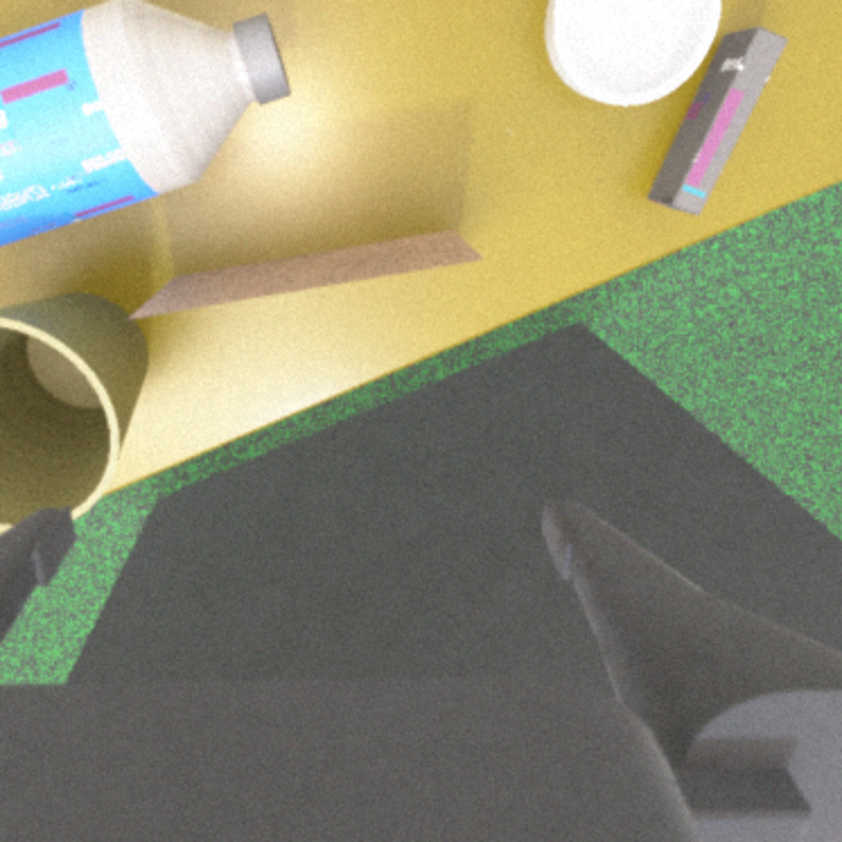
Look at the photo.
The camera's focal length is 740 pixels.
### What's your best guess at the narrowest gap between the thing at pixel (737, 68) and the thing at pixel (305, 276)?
90 mm

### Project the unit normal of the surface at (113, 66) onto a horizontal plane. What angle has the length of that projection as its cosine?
73 degrees

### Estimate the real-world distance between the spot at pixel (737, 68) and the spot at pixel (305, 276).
193 mm

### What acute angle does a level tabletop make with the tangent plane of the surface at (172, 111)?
39 degrees

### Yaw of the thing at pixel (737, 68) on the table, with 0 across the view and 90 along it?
69 degrees

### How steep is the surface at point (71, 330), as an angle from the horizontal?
83 degrees

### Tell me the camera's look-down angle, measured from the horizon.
68 degrees

